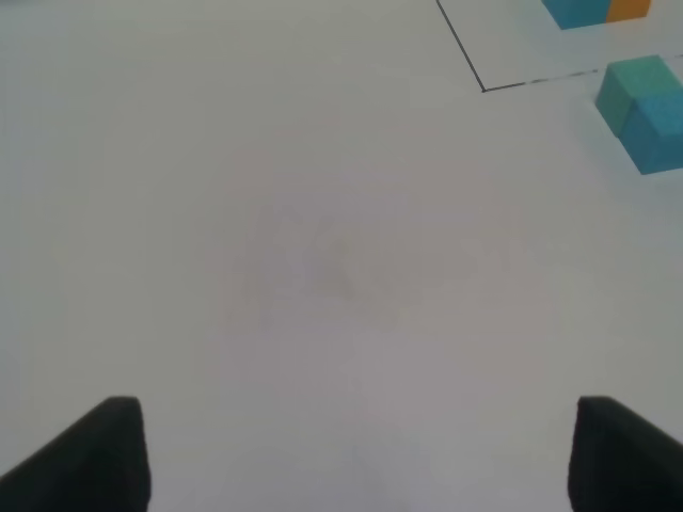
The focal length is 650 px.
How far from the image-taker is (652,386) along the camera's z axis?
37.2 cm

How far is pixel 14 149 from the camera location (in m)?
0.496

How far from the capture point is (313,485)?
1.119 ft

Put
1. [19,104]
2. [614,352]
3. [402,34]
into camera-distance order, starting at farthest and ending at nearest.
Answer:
[402,34]
[19,104]
[614,352]

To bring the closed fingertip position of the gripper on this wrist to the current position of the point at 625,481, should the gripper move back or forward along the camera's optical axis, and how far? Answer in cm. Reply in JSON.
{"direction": "back", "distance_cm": 2.1}

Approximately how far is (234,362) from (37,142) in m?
0.255

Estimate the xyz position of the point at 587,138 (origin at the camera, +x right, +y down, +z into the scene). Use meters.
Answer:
(0.183, -0.093, 0.498)

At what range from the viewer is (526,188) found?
0.468 metres

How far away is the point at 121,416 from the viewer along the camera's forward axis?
10.9cm

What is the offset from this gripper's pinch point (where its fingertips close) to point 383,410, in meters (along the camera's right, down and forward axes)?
(0.017, 0.055, 0.242)

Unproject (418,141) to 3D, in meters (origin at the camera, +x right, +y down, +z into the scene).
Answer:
(0.055, -0.091, 0.498)

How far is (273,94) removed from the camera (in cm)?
53.3

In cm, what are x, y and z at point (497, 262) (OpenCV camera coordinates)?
(9.9, 0.2, 42.7)

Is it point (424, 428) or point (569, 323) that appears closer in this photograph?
point (424, 428)

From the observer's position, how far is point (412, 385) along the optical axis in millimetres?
375

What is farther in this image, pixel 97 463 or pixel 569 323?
pixel 569 323

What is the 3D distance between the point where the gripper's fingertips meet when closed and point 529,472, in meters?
0.253

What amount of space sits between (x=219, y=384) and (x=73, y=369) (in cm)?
8.8

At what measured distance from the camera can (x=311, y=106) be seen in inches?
20.63

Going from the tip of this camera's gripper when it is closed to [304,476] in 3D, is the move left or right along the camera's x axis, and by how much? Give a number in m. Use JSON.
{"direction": "left", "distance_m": 0.026}

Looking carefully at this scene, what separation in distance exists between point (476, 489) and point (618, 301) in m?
0.155

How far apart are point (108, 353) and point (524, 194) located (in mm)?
298

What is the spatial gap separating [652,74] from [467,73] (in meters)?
0.141

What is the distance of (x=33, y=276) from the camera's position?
0.425m

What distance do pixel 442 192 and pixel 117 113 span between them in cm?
26.6

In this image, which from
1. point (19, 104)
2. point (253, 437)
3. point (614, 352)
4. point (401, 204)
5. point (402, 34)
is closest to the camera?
point (253, 437)

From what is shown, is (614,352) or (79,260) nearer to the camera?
(614,352)
